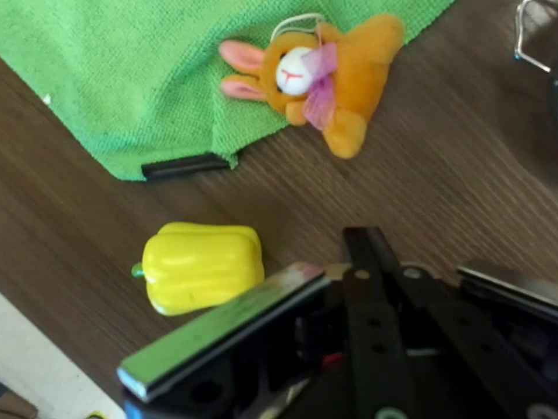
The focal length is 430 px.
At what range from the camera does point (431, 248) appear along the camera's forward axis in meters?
0.22

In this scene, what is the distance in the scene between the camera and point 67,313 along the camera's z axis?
0.969 ft

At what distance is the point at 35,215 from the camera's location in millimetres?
282

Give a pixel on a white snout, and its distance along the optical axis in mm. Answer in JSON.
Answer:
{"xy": [289, 65], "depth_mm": 181}

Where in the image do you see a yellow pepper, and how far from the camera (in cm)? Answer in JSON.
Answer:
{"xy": [203, 268], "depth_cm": 21.2}

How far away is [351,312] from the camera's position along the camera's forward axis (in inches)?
3.93

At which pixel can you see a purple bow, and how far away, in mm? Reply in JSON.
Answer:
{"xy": [321, 96], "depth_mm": 179}

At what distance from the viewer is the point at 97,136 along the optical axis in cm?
24.8

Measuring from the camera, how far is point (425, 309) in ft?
0.34

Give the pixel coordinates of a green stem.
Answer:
[138,270]

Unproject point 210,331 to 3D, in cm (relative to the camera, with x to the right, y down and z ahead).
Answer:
(-1.6, 2.9, 10.1)

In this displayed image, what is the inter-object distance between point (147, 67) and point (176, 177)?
0.202 feet

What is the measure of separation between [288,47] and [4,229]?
23.0cm

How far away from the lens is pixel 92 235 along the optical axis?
0.901 feet

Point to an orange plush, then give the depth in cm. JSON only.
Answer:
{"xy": [353, 80], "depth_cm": 17.8}

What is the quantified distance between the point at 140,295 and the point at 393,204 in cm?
16.8

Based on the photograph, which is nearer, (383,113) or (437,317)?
(437,317)

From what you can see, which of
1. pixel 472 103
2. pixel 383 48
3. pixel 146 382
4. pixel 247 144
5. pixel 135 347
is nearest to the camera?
pixel 146 382

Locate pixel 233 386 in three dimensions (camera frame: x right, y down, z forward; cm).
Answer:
(-0.9, 3.6, 8.7)

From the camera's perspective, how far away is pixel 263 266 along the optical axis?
234mm

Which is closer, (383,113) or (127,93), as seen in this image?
(383,113)

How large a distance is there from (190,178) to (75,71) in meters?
0.09
